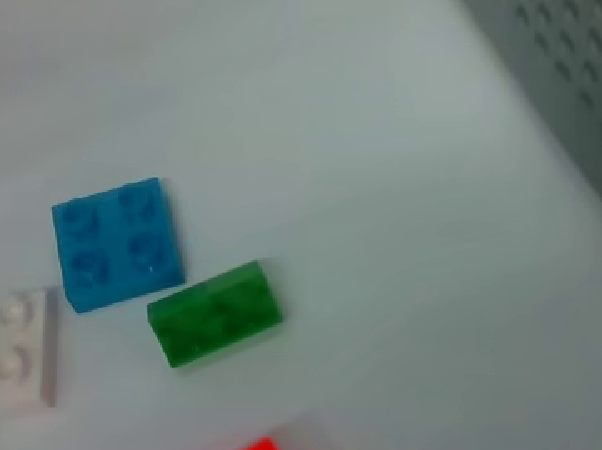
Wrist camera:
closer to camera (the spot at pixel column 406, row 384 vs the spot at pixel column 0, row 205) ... the spot at pixel column 406, row 384
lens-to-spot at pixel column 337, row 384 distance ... 25 cm
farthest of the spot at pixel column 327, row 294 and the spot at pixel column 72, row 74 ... the spot at pixel column 72, row 74
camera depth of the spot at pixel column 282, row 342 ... 26 cm
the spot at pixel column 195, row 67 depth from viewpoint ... 32 cm
